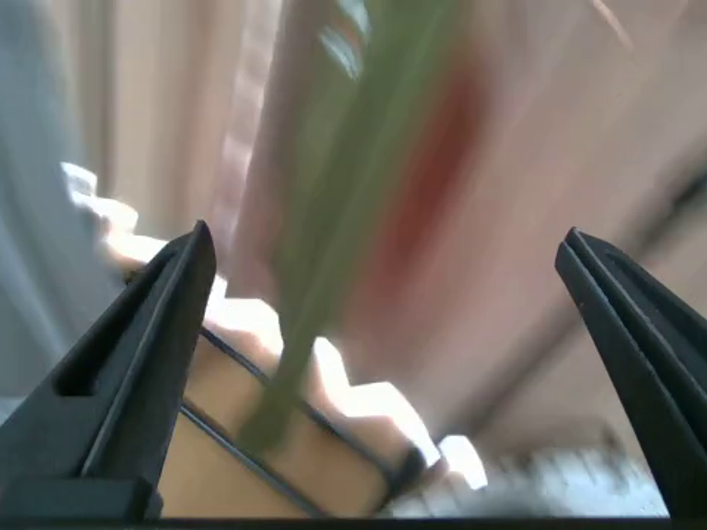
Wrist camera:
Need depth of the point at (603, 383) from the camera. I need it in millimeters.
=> approximately 661 mm
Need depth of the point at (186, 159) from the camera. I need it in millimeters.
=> approximately 866 mm
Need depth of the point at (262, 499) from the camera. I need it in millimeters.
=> approximately 808 mm
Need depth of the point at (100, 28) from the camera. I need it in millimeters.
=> approximately 791 mm
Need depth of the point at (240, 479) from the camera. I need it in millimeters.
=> approximately 821 mm
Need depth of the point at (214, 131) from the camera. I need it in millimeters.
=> approximately 809 mm
